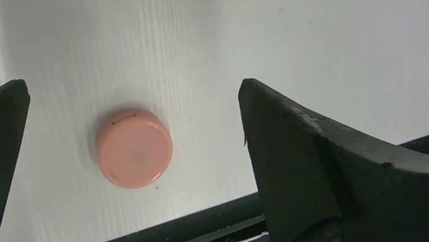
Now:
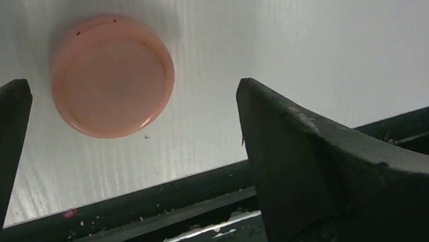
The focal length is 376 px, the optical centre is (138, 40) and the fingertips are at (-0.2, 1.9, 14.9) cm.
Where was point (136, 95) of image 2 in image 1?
[149, 160]
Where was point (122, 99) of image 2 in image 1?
[141, 163]
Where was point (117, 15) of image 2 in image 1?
[136, 111]
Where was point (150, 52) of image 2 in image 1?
[157, 133]
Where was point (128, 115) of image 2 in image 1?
[145, 173]
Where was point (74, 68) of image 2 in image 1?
[111, 144]
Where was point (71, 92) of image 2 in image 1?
[110, 160]
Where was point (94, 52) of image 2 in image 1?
[123, 134]
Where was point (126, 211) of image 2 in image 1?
out of view
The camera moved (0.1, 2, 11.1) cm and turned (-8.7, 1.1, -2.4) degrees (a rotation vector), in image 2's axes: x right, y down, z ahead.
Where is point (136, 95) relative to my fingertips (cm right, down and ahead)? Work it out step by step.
Same point in image 1: (149, 160)
Lens distortion: small
With the camera's turn undone = (149, 160) rotated by (8.7, -1.1, 2.4) degrees = (138, 100)
Disparity in y = 100 - 95 = 5 px, too small to triangulate
Depth ≈ 16.5 cm
Right of the camera = (x - centre x) × depth / focal length = (136 - 138) × 16.5 / 376 = -0.1 cm
Down from the camera = (y - centre y) × depth / focal length = (95 - 40) × 16.5 / 376 = 2.4 cm
From the fingertips = (right, down, depth) - fingertips = (-0.1, 2.4, 16.5) - (-0.2, 1.9, 14.9) = (0.1, 0.5, 1.6) cm
Is that point where the fingertips would close? maybe
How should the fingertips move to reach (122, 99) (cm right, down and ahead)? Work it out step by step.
Same point in image 1: (141, 163)
Lens distortion: small
With the camera's turn undone = (141, 163) rotated by (8.7, -1.1, 2.4) degrees = (130, 102)
Disparity in x = 130 - 122 = 8 px, too small to triangulate
Depth ≈ 16.4 cm
Right of the camera = (x - centre x) × depth / focal length = (122 - 138) × 16.4 / 376 = -0.7 cm
Down from the camera = (y - centre y) × depth / focal length = (99 - 40) × 16.4 / 376 = 2.6 cm
From the fingertips = (right, down, depth) - fingertips = (-0.7, 2.6, 16.4) - (-0.2, 1.9, 14.9) = (-0.5, 0.7, 1.5) cm
Is that point where the fingertips would close? maybe
